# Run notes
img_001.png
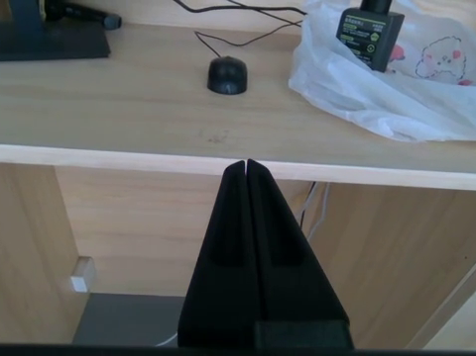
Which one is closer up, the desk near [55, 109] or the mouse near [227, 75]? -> The desk
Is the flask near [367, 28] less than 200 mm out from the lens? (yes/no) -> No
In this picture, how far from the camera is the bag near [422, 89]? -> 314 mm
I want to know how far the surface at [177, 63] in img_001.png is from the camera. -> 485 mm
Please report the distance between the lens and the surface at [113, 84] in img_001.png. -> 408 mm
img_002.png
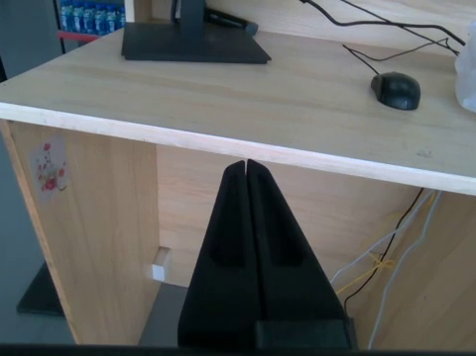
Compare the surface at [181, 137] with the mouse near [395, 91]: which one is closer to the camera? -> The surface at [181, 137]
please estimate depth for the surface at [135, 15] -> 595 mm
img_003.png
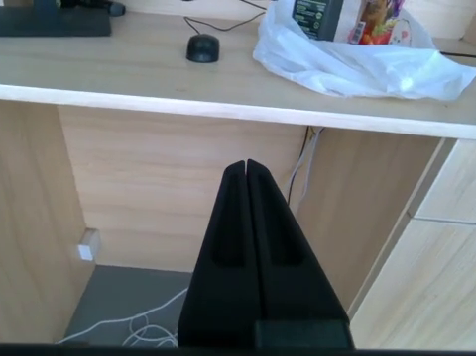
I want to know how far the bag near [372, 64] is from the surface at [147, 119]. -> 666 mm
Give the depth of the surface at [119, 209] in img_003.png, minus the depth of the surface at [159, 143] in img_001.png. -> 802 mm
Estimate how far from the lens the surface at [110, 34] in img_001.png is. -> 573 mm
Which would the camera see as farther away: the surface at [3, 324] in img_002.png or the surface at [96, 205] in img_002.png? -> The surface at [3, 324] in img_002.png
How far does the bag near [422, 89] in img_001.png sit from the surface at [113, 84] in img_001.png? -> 346 mm
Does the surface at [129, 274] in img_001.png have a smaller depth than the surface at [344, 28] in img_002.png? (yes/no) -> No
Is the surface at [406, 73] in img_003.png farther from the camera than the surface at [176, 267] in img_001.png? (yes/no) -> No
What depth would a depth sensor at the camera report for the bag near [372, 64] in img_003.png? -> 360 mm
